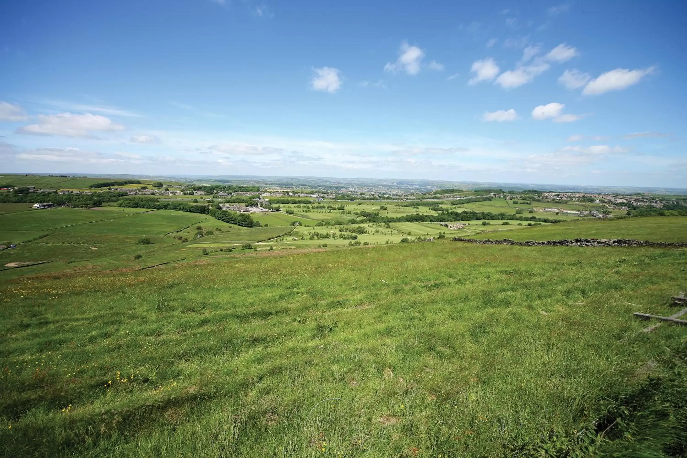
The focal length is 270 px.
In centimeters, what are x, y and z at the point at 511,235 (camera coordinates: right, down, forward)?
(2424, 87, 3881)

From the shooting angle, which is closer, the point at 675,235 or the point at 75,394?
the point at 75,394

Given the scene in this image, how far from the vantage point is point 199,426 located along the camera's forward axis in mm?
4828

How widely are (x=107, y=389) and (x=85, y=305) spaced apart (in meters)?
8.83

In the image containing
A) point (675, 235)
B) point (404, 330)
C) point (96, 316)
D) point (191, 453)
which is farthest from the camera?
point (675, 235)

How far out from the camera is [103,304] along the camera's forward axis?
12570mm

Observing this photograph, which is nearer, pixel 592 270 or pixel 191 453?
pixel 191 453

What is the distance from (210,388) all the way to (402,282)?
12.1 metres

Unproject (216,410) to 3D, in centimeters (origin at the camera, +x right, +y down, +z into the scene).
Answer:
(-253, 361, 535)

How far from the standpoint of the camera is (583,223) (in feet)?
143

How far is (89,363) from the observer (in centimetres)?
754

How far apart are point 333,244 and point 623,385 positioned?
60.2 meters

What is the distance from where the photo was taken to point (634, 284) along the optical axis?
41.2 feet

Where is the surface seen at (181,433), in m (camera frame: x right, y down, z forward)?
(-2.83, 3.56, 4.70)

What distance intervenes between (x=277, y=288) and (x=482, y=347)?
10.7 m

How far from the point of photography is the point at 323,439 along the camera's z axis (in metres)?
4.58

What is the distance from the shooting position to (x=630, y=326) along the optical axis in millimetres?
8016

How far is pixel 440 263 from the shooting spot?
843 inches

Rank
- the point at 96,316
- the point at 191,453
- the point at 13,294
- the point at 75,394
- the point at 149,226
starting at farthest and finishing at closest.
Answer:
the point at 149,226
the point at 13,294
the point at 96,316
the point at 75,394
the point at 191,453

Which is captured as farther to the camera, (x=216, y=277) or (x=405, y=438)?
(x=216, y=277)

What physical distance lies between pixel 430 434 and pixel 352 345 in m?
3.84

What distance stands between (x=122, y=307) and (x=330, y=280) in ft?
33.7

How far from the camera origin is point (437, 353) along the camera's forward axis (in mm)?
7676
